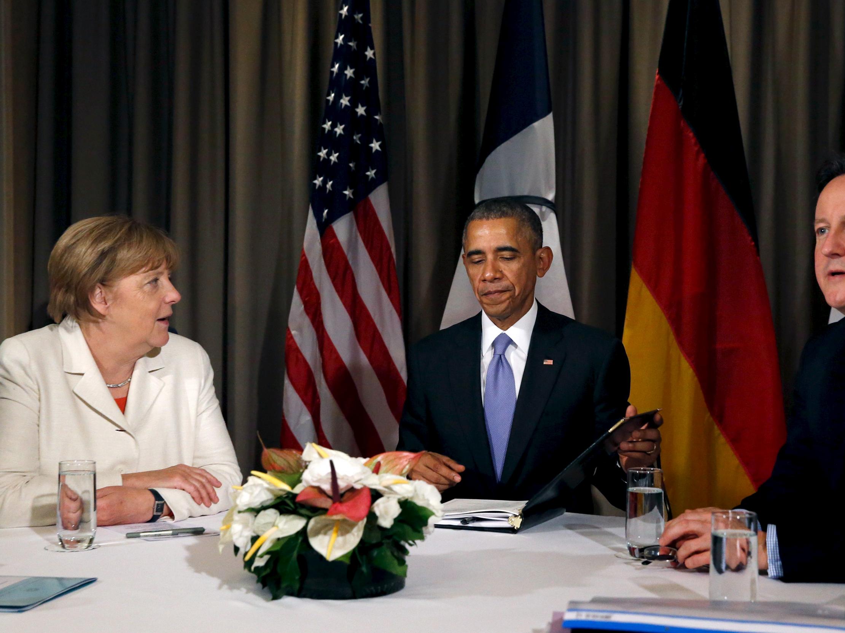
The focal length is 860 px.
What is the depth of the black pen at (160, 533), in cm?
197.4
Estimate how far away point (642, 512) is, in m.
1.78
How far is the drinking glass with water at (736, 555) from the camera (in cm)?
139.3
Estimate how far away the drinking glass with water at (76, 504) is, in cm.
181.2
